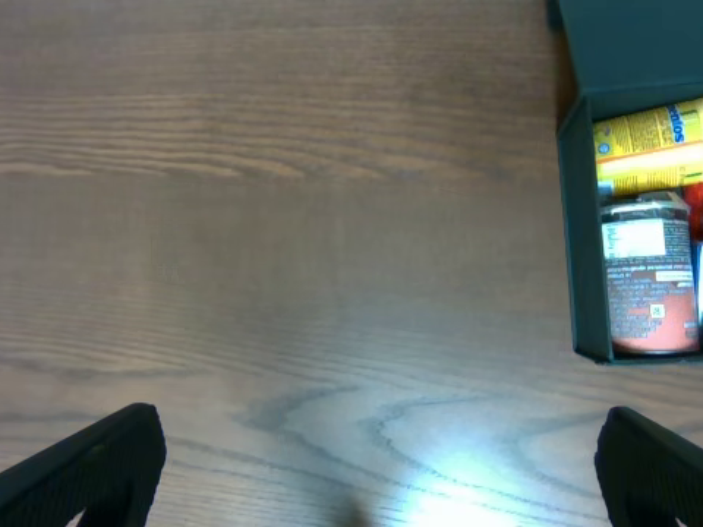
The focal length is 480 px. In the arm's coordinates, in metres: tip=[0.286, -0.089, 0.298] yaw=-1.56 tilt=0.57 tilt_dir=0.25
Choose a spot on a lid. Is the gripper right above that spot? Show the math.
Lid: at (646, 43)
Spot straight below the gripper: (425, 339)
Gap right in the picture: about 0.153 m
Gap up in the picture: about 0.207 m
Picture right, in the arm's axes = (cos(yaw), sin(yaw)) = (cos(-1.56), sin(-1.56)) = (0.011, -1.000)
Picture up, in the arm's axes = (-sin(yaw), cos(yaw)) = (1.000, 0.011)
Move = gap right * picture right + gap up * picture up = 0.153 * (0.011, -1.000) + 0.207 * (1.000, 0.011) = (0.209, -0.151) m
New position = tip + move = (0.286, -0.089) + (0.209, -0.151) = (0.495, -0.240) m
Length of the move = sqrt(0.209^2 + (-0.151)^2) = 0.258 m
Lined up (within 0.02 m)? 0.258 >= 0.02, so no
